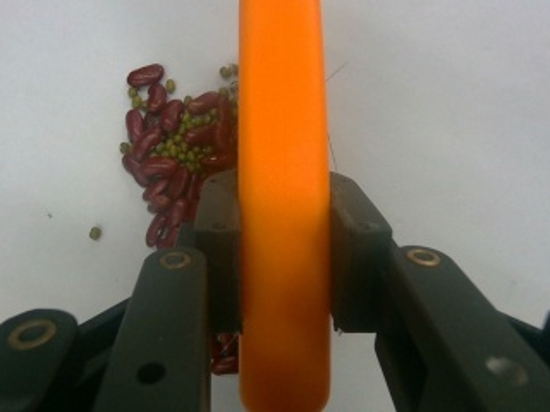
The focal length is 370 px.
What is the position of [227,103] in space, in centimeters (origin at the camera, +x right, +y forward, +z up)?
(-2.0, 15.7, 4.3)

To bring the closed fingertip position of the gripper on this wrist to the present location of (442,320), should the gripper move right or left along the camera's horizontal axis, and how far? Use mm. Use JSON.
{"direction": "right", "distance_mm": 24}

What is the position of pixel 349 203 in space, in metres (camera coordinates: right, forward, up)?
(0.017, 0.087, 0.001)

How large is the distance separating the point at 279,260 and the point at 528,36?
17.1cm

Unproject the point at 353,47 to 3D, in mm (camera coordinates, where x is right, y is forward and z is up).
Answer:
(34, 168, 71)

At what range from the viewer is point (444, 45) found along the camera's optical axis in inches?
6.78

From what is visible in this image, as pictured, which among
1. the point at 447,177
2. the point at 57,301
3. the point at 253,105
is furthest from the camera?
the point at 447,177

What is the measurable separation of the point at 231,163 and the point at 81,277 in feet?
0.252

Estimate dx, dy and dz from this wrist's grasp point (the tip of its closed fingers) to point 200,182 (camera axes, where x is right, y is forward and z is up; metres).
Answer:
(-0.032, 0.040, 0.016)

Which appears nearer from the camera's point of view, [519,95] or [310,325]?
[310,325]

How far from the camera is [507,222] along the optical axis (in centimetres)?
16.6

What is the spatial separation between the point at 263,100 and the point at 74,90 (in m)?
0.114

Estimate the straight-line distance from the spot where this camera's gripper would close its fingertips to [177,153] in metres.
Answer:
0.064

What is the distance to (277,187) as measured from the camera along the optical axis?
0.083 meters

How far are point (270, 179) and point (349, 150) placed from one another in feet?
0.289

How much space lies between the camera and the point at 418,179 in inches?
6.46

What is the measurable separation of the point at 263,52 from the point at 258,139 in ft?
0.066

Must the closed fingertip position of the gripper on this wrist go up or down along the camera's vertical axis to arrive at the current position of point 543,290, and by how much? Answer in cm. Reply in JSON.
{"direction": "down", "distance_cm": 2.9}

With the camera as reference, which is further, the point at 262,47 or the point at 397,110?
the point at 397,110

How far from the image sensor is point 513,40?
175 mm

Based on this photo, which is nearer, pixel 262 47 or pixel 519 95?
pixel 262 47

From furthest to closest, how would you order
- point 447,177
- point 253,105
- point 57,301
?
point 447,177
point 57,301
point 253,105

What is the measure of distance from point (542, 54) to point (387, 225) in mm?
157

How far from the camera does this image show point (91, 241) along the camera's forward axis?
0.149m

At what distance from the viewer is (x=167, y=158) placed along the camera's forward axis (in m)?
0.151

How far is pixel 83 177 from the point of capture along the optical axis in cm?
15.1

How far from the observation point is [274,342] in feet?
0.269
